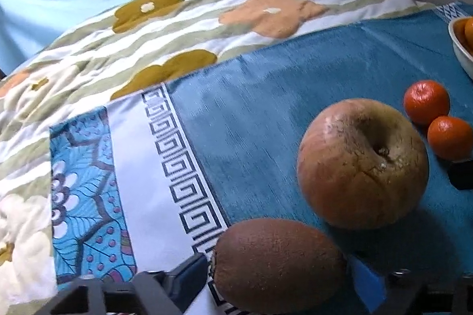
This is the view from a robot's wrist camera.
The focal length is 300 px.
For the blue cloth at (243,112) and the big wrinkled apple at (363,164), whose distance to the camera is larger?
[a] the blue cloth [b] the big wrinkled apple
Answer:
a
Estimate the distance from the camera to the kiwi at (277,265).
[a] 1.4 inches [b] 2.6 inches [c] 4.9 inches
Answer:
c
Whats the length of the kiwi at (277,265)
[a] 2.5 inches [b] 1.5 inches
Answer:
a
